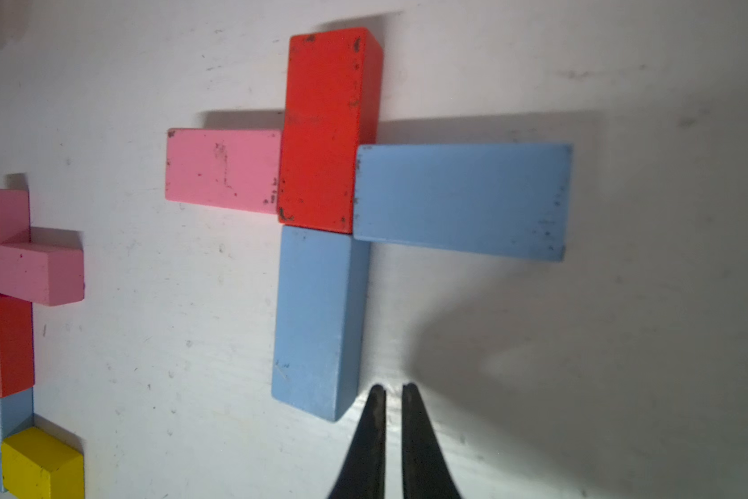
Would the gripper still be short of the pink block seen at (221, 170) after advancing 6.5 cm in the direction it points?
no
Would the gripper still be short of the yellow block seen at (40, 465) after advancing 8 cm in the direction it points?
no
Would the gripper still be short of the red block seen at (324, 127) after advancing 5 cm in the direction it points?
no
Left or right: where is the red block seen at (324, 127) relative to the jaws?
left
